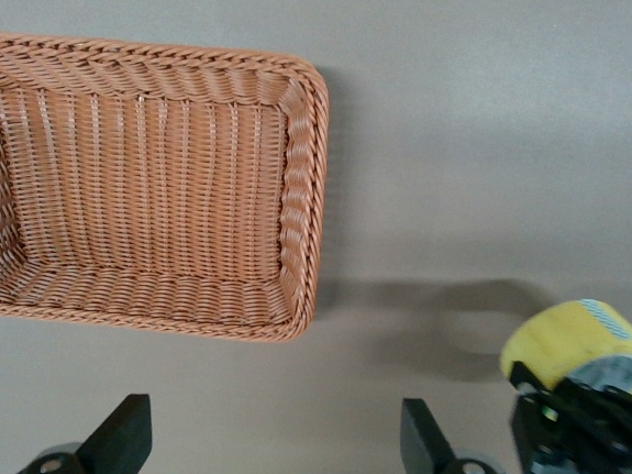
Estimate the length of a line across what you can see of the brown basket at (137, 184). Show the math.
True span: about 24.5 cm
Opposite edges: (119, 324), (141, 44)
Span in the image = sqrt((141 - 119)^2 + (324 - 44)^2) = 281 px
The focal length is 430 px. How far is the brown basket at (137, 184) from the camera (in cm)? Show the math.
Depth = focal length * true span / span in the image = 430 * 24.5 / 281 = 37.5 cm
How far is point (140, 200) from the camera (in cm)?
42.2
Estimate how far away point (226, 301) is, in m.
0.425
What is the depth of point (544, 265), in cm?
42.9
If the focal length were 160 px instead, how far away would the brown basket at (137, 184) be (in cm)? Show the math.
Depth = focal length * true span / span in the image = 160 * 24.5 / 281 = 14.0 cm
